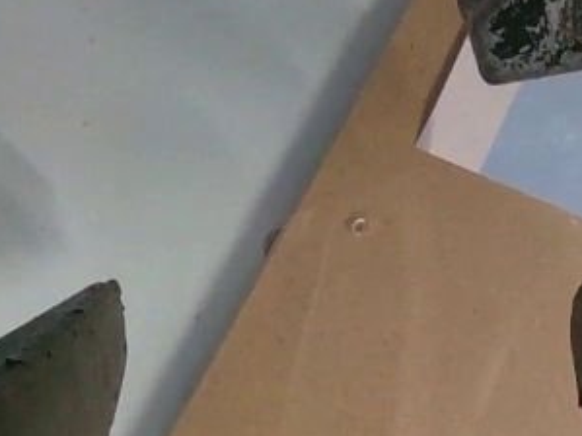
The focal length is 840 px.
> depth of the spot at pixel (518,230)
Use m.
Roughly 0.184 meters from the viewpoint.
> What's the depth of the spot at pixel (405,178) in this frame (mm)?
About 173 millimeters from the camera.
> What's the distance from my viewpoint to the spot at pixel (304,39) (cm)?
Its depth is about 16.0 centimeters.
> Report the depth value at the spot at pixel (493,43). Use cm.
12.1 centimeters from the camera.
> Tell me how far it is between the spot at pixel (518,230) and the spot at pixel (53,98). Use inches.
I get 4.0 inches.
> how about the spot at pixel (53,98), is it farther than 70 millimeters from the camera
yep
